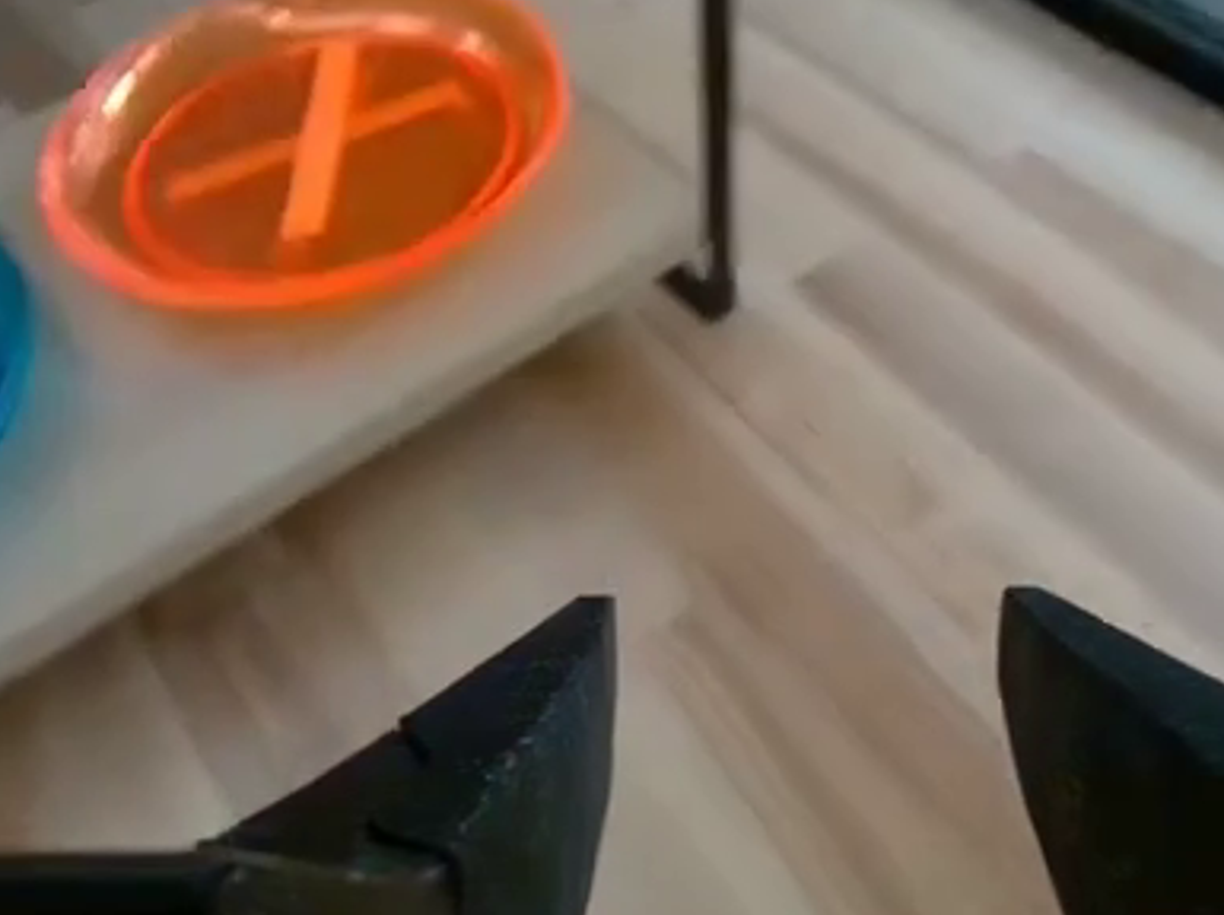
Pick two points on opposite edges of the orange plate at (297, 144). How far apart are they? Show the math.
Physical size ≈ 15.4 cm
Edges: (41, 202), (563, 89)
Apparent size = √((563 - 41)² + (202 - 89)²) = 534 px
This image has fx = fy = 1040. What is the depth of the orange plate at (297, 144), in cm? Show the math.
Distance from the camera = focal length × physical size / apparent size = 1040 × 15.4 / 534 = 30.0 cm
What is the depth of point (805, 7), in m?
0.45
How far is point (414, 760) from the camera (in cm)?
6.9
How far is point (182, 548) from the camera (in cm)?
25.0
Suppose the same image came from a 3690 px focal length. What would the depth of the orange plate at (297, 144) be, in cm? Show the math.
Distance from the camera = focal length × physical size / apparent size = 3690 × 15.4 / 534 = 106.4 cm
